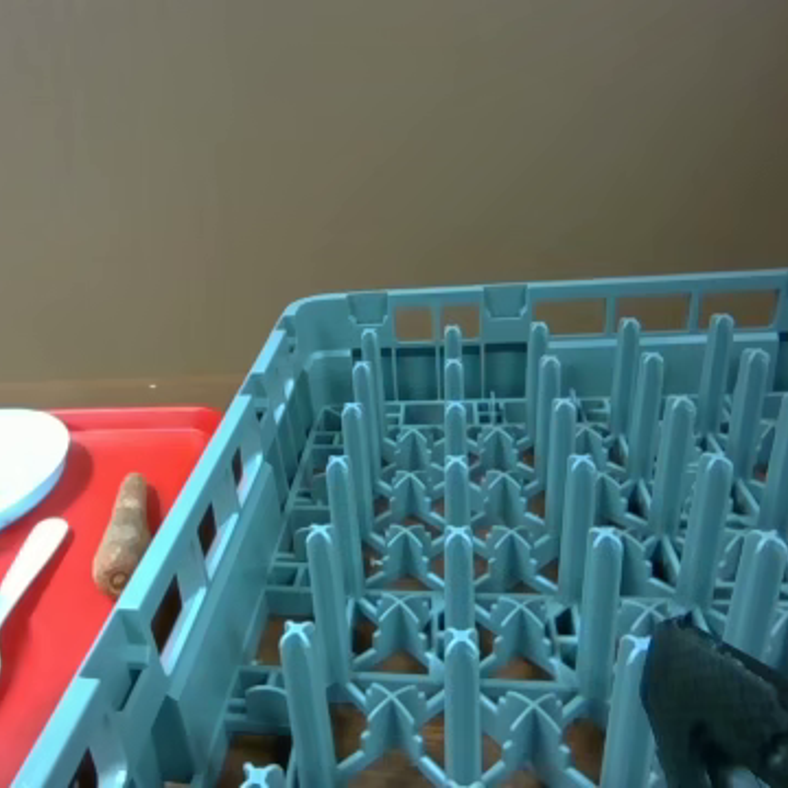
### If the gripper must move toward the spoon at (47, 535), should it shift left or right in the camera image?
left

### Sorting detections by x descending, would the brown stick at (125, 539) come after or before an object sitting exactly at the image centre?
after

